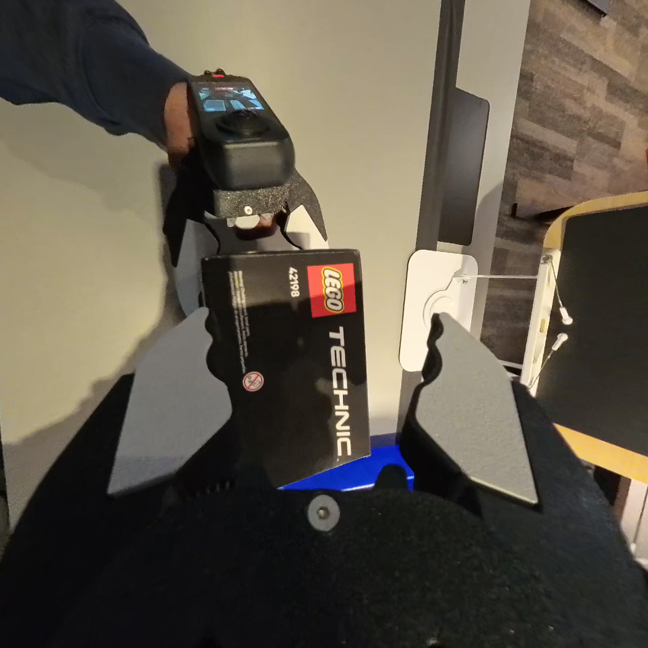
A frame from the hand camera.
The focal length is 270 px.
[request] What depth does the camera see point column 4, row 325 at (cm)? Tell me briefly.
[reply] The distance from the camera to point column 4, row 325 is 30.8 centimetres.
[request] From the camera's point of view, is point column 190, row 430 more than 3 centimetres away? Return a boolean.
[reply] true
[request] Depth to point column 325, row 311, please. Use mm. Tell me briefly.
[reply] The camera sees point column 325, row 311 at a depth of 165 millimetres.
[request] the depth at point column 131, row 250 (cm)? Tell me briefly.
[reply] Measured from the camera, point column 131, row 250 is 34.0 centimetres away.
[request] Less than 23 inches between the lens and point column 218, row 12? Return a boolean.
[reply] true
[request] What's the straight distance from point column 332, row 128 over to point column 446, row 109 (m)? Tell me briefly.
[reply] The real-world distance between point column 332, row 128 and point column 446, row 109 is approximately 0.222 metres.
